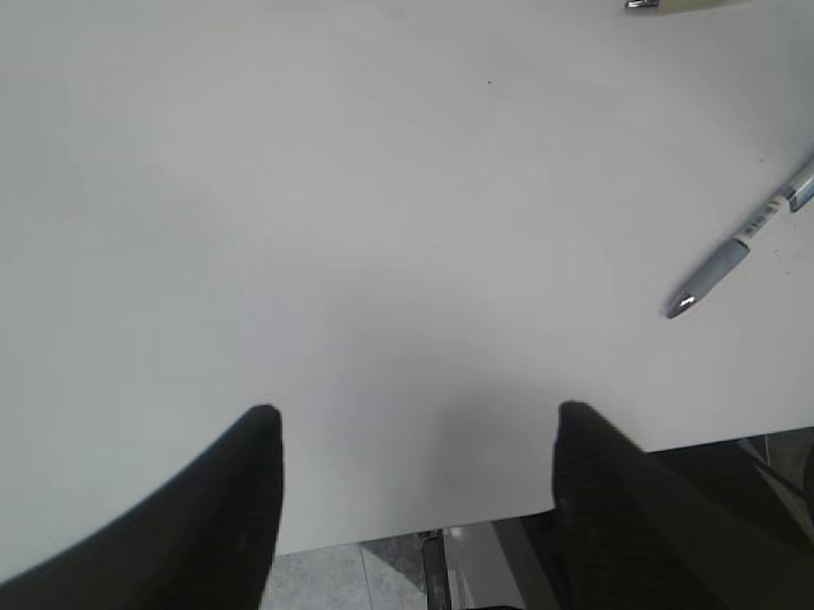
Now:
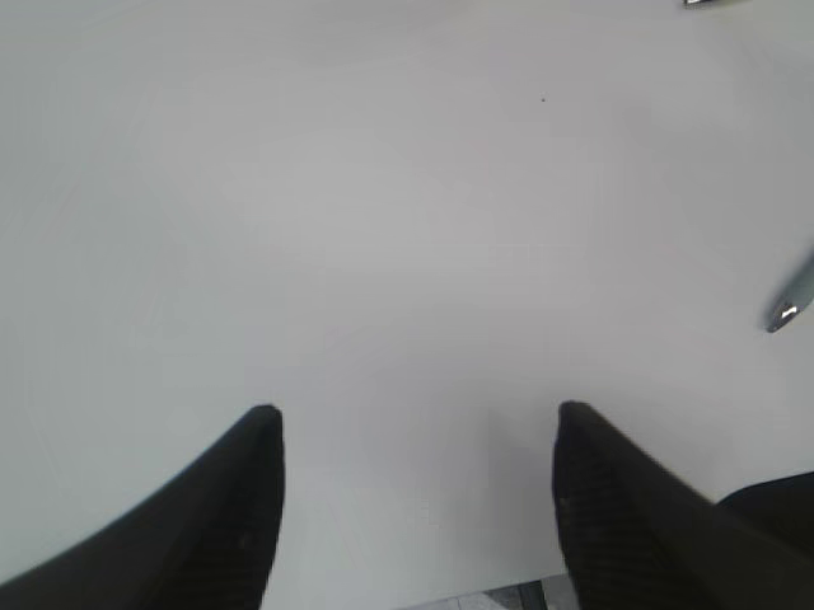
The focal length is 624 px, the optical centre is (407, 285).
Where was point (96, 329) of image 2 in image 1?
[26, 259]
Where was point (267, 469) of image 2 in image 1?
on the gripper
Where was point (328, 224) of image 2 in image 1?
[275, 178]
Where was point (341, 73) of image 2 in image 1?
[300, 30]
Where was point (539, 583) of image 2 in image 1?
[444, 531]
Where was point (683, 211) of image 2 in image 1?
[606, 201]
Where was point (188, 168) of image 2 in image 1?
[136, 106]
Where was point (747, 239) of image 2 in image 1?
[658, 232]
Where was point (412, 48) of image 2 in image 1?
[372, 16]
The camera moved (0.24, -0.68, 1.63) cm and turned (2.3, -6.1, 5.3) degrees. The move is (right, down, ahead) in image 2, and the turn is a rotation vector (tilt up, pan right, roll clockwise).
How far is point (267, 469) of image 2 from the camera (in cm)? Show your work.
Match in image 1: it moves with the camera, so can't triangulate
Estimated depth ≈ 10.6 cm
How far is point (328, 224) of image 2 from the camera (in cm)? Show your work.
Match in image 1: (275, 178)
Lens distortion: small
With the camera's turn undone = (275, 178) rotated by (-2.3, 6.1, -5.3) degrees = (336, 215)
Shift in y = 215 − 224 = -9 px, too small to triangulate
Estimated depth ≈ 33.7 cm
